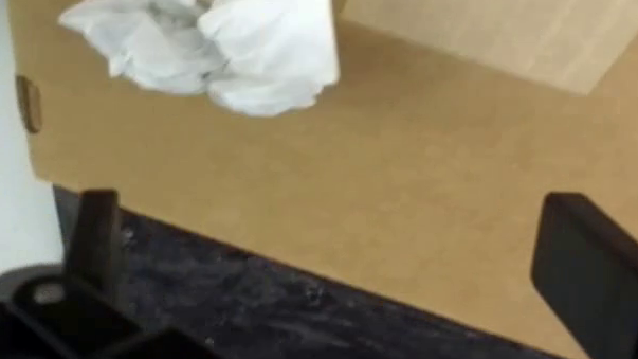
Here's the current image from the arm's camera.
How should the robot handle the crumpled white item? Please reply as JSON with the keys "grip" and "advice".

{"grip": "gentle pinch", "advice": "Close the fingers on a raised fold and lift slowly, since it looks thin and soft."}

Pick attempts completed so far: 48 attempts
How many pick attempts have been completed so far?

48 attempts

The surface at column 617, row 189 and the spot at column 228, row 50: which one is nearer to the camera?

The spot at column 228, row 50.

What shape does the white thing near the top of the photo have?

Irregular and crumpled

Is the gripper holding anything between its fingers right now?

No, it doesn't appear to be holding anything

